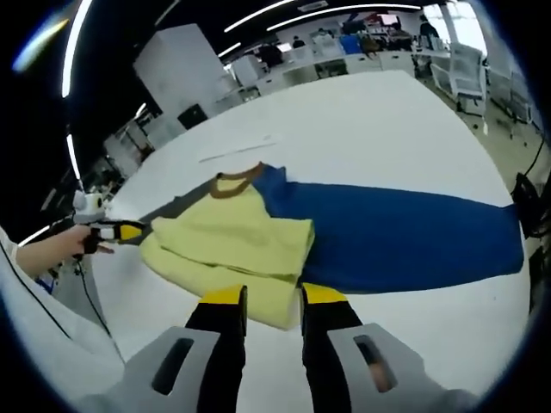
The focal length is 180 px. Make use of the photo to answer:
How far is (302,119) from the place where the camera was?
42.9 cm

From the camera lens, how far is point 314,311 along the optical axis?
76 millimetres

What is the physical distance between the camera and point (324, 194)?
230 millimetres

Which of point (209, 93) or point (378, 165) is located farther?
point (209, 93)

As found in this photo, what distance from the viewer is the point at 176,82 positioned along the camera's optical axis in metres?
2.228

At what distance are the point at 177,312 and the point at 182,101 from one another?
10.886 feet

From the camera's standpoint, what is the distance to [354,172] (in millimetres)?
233

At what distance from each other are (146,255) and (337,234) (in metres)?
0.377

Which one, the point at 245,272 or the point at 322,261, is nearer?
the point at 322,261

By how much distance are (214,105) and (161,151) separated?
183.6cm

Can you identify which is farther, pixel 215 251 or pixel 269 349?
pixel 215 251

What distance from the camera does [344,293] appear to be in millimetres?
143

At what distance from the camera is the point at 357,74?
60.2 centimetres

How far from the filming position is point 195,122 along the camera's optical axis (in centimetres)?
239.8

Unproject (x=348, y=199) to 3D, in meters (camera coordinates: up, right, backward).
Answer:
(0.009, 0.091, -0.208)

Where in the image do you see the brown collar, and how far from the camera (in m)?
[228,185], 0.346 m

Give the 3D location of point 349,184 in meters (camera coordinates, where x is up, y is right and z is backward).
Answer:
(0.029, 0.100, -0.222)

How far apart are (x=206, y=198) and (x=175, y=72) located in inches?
126.10
